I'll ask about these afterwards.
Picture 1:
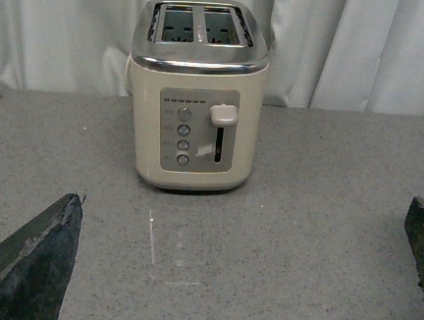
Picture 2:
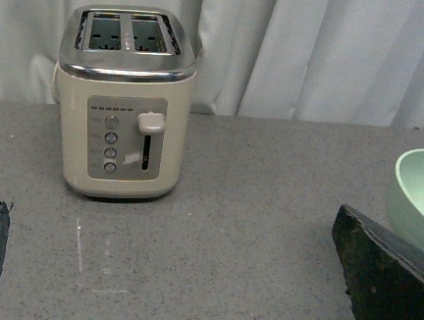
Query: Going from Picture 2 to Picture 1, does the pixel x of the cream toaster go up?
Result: yes
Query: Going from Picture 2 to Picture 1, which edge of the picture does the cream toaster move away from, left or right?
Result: left
